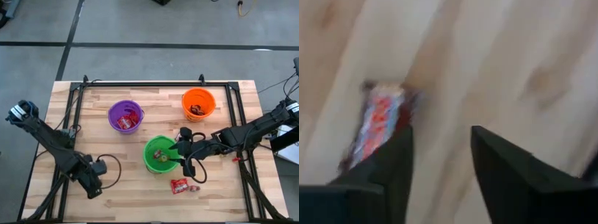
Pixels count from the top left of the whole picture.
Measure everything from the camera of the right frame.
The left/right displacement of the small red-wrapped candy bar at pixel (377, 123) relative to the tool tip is 4 cm to the left.
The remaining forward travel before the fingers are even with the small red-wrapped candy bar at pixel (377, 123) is 5 cm.
